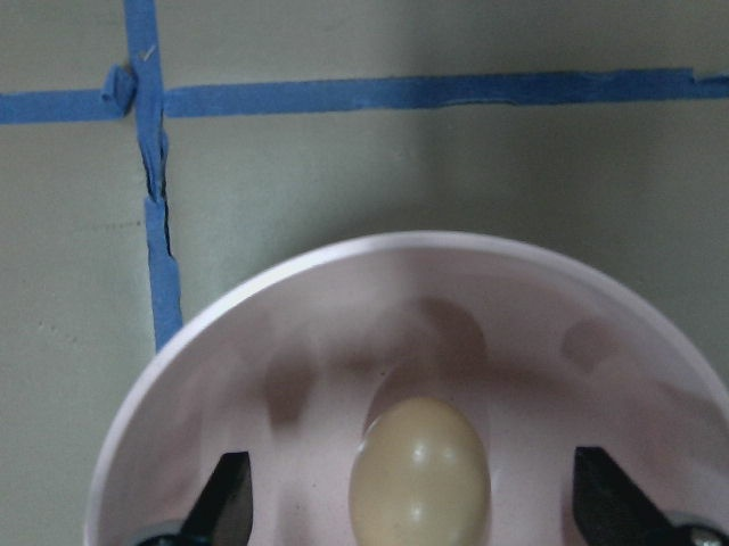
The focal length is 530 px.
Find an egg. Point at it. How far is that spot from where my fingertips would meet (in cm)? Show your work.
Where the fingertips would meet: at (408, 464), depth ~ 16.0 cm
Egg: at (418, 480), depth ~ 14.9 cm
Forward = object depth - fingertip depth = 14.9 - 16.0 = -1.1 cm
Right of the fingertips ~ 0.2 cm
Down from the fingertips ~ 0.1 cm
Distance = sqrt(forward**2 + right**2 + down**2) = sqrt((-1.1)**2 + 0.2**2 + 0.1**2) = 1.1 cm
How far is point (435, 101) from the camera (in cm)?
17.0
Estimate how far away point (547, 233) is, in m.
0.176
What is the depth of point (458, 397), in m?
0.176
